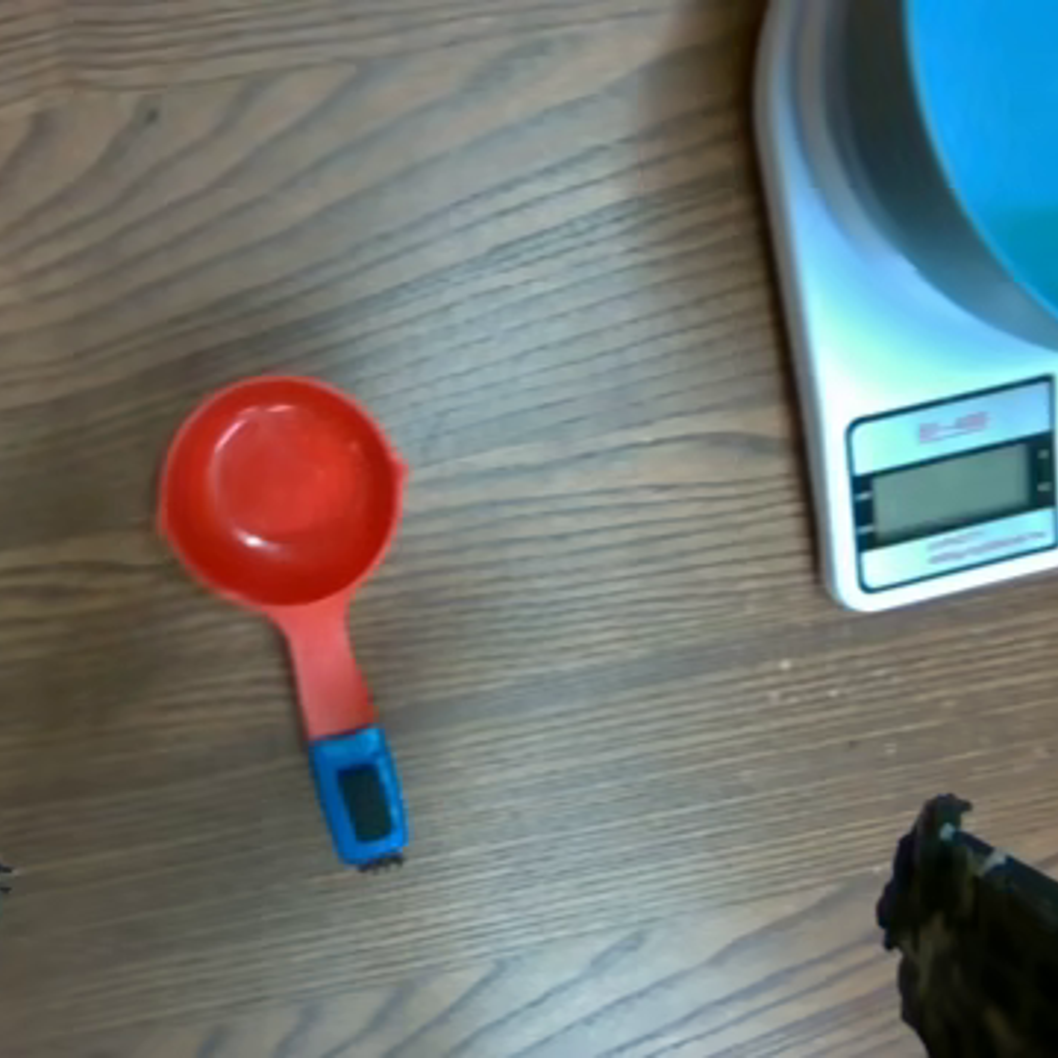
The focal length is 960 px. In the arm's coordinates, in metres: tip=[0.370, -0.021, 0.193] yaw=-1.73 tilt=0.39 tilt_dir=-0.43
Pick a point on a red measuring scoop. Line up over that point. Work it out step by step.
Red measuring scoop: at (283, 471)
Where the gripper would land: (380, 586)
Error right in the image ~ -0.028 m
Error up in the image ~ 0.035 m
Image right, in the arm's axes = (cos(yaw), sin(yaw)) = (cos(-1.73), sin(-1.73)) = (-0.159, -0.987)
Image up, in the arm's axes = (-sin(yaw), cos(yaw)) = (0.987, -0.159)
Move = error right * image right + error up * image up = -0.028 * (-0.159, -0.987) + 0.035 * (0.987, -0.159) = (0.039, 0.022) m
New position = tip + move = (0.370, -0.021) + (0.039, 0.022) = (0.409, 0.001) m
Length of the move = sqrt(0.039**2 + 0.022**2) = 0.045 m
Lined up before the move (within 0.02 m)? 0.045 >= 0.02, so no
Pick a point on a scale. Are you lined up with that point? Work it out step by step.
Scale: at (1015, 459)
Where the gripper would land: (380, 586)
Error right in the image ~ 0.194 m
Error up in the image ~ 0.040 m
Image right, in the arm's axes = (cos(yaw), sin(yaw)) = (cos(-1.73), sin(-1.73)) = (-0.159, -0.987)
Image up, in the arm's axes = (-sin(yaw), cos(yaw)) = (0.987, -0.159)
Move = error right * image right + error up * image up = 0.194 * (-0.159, -0.987) + 0.040 * (0.987, -0.159) = (0.009, -0.198) m
New position = tip + move = (0.370, -0.021) + (0.009, -0.198) = (0.379, -0.219) m
Length of the move = sqrt(0.009**2 + (-0.198)**2) = 0.198 m
Lined up (within 0.02 m)? 0.198 >= 0.02, so no
